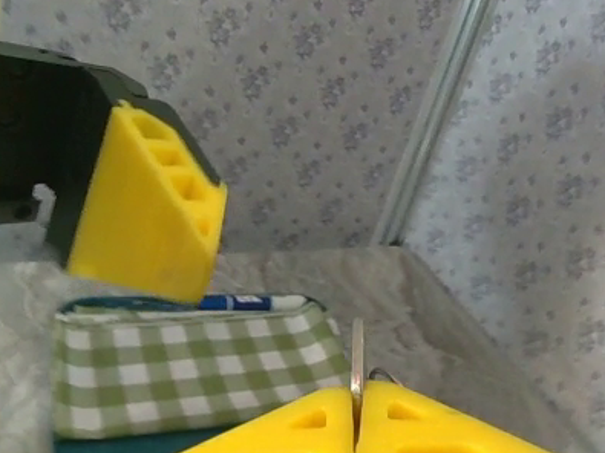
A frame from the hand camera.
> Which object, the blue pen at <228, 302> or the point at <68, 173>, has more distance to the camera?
The blue pen at <228, 302>.
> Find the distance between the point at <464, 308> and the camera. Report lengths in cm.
87.4 centimetres.
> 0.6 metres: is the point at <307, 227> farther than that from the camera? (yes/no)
Yes.
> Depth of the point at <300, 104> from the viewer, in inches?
31.9 inches.
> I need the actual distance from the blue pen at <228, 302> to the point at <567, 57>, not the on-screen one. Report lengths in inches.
20.1 inches.
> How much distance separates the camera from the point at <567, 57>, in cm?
70.8 centimetres.
